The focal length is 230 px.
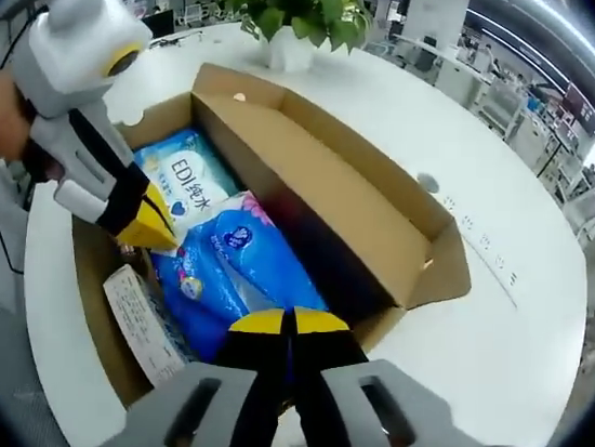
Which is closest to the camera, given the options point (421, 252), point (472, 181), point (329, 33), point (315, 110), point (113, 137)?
point (113, 137)

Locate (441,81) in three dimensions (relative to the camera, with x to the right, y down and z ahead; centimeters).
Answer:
(179.9, -167.2, 196.2)

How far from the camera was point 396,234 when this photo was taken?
0.18 m

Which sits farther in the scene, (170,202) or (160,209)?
(170,202)

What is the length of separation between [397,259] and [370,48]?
3037mm

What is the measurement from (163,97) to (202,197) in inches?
14.00

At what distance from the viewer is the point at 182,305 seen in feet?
0.43

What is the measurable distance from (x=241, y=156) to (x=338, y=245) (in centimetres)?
11.0

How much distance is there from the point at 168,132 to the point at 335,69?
0.53 meters

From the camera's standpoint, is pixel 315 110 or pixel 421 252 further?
pixel 315 110

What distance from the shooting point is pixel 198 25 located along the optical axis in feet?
12.13

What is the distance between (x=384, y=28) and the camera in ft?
10.97

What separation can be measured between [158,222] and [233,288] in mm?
68

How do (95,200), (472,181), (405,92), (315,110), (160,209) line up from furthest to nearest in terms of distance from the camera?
(405,92) → (472,181) → (315,110) → (160,209) → (95,200)

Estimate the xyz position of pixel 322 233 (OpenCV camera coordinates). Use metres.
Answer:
(0.015, 0.006, 0.139)

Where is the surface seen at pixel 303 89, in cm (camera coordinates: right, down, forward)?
(1.6, -28.6, 42.8)

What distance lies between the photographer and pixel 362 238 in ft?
0.47

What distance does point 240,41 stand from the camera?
0.69 meters

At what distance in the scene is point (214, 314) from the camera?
0.401 ft

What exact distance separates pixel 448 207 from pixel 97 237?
421 mm

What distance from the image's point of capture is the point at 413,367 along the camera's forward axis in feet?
0.54

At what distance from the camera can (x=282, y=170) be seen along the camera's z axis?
0.533 feet

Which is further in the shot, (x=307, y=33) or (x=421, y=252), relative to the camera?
(x=307, y=33)
